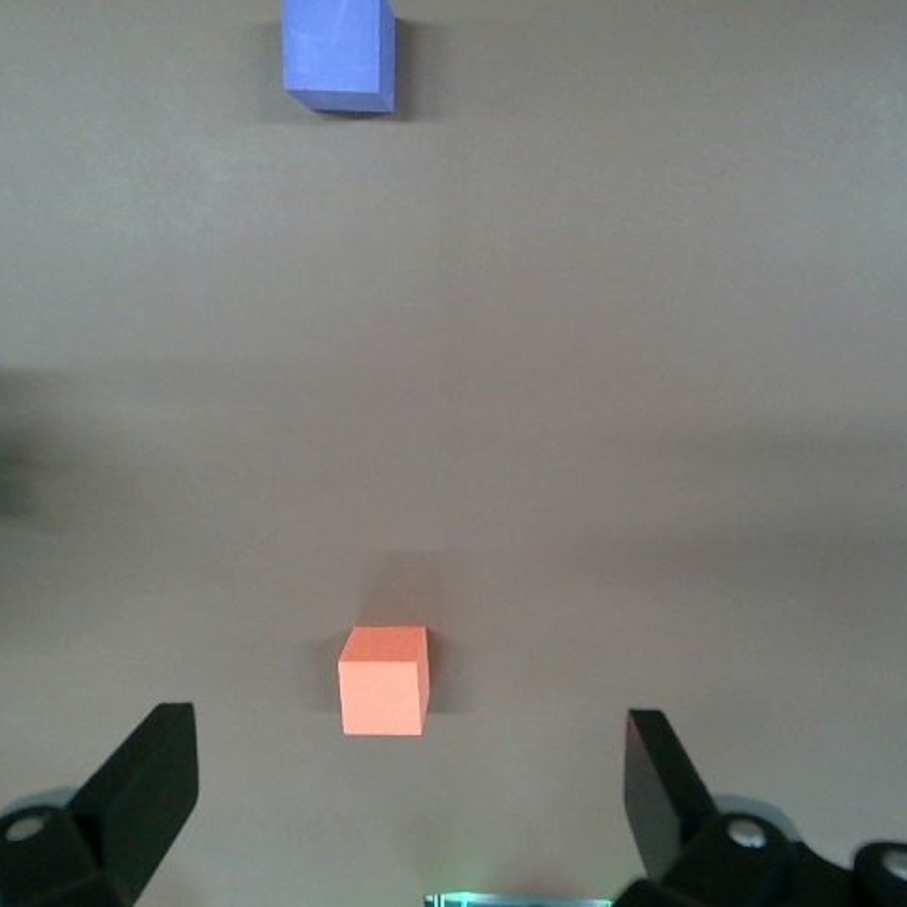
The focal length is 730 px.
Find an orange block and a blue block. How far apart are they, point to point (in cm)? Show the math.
Orange block: at (382, 662), depth ≈ 55.5 cm
Blue block: at (337, 42), depth ≈ 43.9 cm
Offset in the image plane ≈ 40.7 cm
Depth offset = 55.5 − 43.9 = 11.6 cm
Distance = √(offset in the image plane² + depth offset²) = √(40.7² + 11.6²) = 42.3 cm
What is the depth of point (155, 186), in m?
0.522
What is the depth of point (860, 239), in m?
0.507
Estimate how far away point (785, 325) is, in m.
0.525
